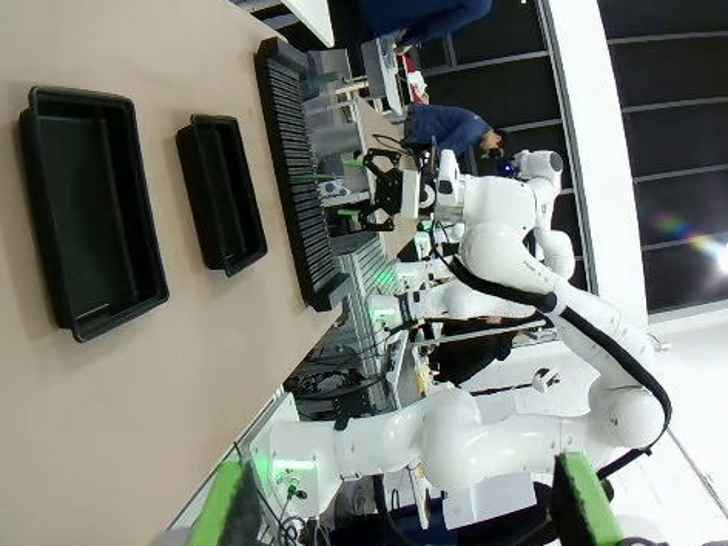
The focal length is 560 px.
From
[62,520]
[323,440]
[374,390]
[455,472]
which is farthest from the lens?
[374,390]

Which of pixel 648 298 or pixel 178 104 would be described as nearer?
pixel 178 104

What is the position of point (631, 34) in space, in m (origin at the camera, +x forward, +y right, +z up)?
(4.319, 2.377, 2.190)

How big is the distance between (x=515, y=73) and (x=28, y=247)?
197.96 inches

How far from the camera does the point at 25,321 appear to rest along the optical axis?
343 mm

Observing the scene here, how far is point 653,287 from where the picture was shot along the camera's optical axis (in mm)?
4800

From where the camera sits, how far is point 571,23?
14.474 ft

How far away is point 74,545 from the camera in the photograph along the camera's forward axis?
13.17 inches

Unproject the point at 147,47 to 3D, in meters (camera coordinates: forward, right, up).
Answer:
(0.554, -0.243, 0.251)

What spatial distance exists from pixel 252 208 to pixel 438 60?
15.165ft

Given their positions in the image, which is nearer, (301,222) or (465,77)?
(301,222)

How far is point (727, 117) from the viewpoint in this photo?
427.4 cm

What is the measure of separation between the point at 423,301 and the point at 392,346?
24.2 centimetres

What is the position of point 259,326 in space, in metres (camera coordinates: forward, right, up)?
(0.763, -0.145, -0.073)

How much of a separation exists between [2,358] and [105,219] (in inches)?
6.84

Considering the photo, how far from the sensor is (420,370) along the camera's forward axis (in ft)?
9.219

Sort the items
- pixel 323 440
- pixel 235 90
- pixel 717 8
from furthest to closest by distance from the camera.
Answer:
pixel 717 8, pixel 323 440, pixel 235 90

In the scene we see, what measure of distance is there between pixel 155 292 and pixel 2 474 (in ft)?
0.741

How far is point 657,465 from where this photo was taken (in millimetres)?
3165

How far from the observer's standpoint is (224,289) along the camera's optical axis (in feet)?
2.201

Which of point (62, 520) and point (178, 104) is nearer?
point (62, 520)

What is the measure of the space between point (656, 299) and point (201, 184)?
5.161 m

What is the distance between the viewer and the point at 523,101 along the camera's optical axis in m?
4.805
